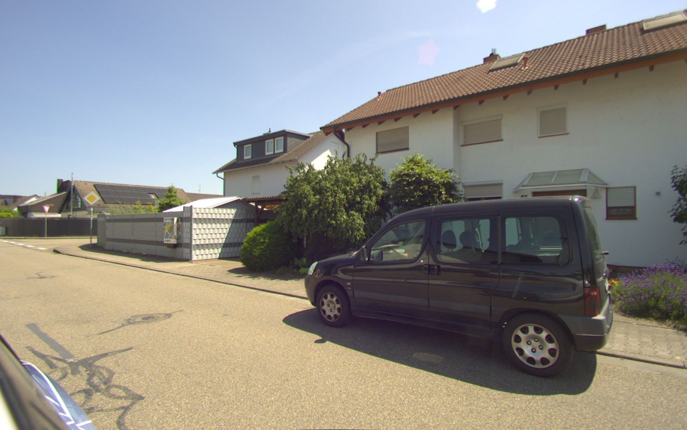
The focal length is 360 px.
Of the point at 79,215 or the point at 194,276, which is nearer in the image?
the point at 194,276

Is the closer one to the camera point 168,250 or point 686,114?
point 686,114

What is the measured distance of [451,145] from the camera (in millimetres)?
12356

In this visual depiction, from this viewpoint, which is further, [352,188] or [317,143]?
[317,143]

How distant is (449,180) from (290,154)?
57.2ft

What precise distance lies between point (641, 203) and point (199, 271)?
13.0m

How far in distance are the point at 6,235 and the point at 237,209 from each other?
37.6 m

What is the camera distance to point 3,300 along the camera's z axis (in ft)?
23.1

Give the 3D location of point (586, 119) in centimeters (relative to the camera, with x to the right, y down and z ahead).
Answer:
(729, -269, 1048)

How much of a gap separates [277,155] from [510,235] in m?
24.4

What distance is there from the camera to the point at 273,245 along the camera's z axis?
412 inches

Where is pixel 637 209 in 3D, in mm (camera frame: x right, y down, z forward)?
(8223, -116, 9792)

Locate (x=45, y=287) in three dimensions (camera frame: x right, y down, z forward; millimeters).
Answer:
(-6986, 1714, 8520)

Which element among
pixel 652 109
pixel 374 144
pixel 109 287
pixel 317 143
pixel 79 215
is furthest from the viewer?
pixel 79 215

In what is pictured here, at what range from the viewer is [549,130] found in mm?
11042

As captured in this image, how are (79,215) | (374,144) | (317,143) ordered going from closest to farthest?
(374,144), (317,143), (79,215)

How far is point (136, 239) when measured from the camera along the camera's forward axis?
669 inches

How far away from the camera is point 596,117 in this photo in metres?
10.3

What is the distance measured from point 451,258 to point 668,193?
353 inches

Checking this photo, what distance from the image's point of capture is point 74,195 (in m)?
45.9

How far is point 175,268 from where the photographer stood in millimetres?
12154

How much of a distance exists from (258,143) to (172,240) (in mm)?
15598

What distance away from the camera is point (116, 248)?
1861cm
